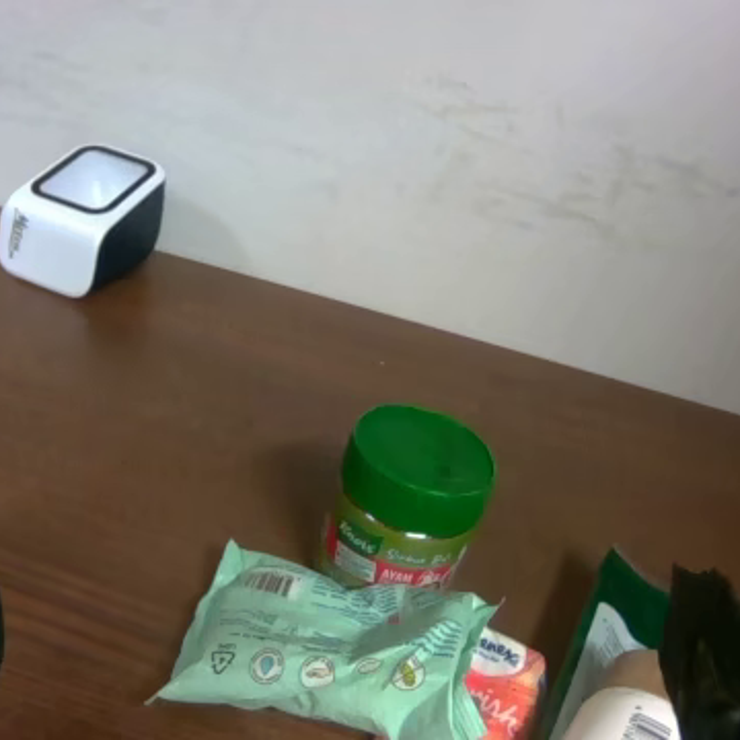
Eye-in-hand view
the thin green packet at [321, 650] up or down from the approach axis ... down
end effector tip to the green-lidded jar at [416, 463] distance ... 192 mm
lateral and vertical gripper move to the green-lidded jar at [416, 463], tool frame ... right: 42 mm, down: 82 mm
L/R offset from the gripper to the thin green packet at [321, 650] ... right: 3 mm
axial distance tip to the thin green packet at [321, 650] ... 107 mm
